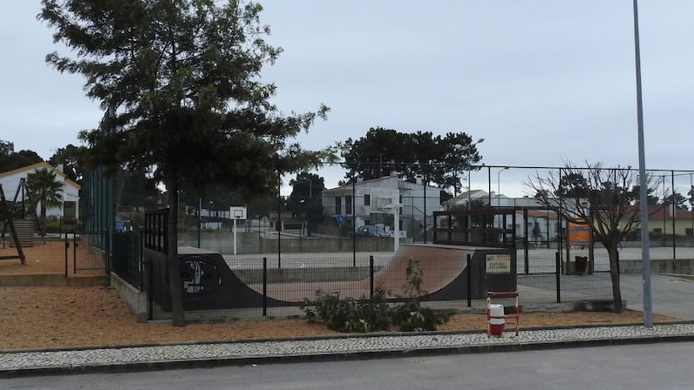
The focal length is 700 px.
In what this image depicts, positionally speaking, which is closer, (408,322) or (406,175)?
(408,322)

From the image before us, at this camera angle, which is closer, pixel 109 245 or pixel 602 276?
pixel 109 245

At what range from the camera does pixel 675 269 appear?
29.0 metres

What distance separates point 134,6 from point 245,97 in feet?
8.06

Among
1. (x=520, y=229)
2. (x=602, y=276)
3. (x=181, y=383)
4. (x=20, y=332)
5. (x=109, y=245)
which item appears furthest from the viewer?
(x=520, y=229)

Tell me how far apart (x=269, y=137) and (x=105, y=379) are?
5485 millimetres

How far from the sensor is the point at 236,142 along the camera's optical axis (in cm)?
1191

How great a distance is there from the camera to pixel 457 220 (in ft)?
88.2

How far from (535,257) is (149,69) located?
19785mm

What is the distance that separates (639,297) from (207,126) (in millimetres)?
14464

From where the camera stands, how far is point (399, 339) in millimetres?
12007

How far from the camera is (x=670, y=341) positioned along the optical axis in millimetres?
12844

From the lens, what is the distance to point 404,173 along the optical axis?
95.6 feet

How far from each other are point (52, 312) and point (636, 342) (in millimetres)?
11346

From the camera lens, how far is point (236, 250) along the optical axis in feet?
94.4

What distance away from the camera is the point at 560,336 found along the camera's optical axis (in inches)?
496

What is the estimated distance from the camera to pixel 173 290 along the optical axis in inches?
512

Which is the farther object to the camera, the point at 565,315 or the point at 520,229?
the point at 520,229

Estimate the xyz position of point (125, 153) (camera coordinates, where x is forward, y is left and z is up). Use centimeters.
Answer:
(1197, 384, 72)

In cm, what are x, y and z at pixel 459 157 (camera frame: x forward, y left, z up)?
(7553, -1195, 402)

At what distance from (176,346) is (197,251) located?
15.4ft

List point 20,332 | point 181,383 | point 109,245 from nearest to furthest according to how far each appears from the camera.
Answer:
1. point 181,383
2. point 20,332
3. point 109,245

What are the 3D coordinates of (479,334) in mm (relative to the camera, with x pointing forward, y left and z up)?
(12626, -2345, -2495)
